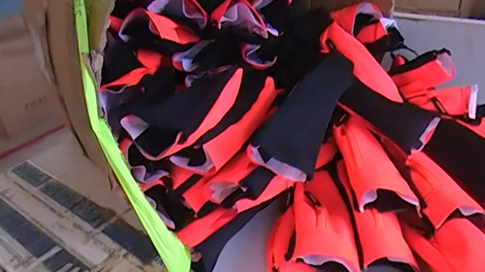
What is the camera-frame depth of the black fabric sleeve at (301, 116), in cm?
59.9
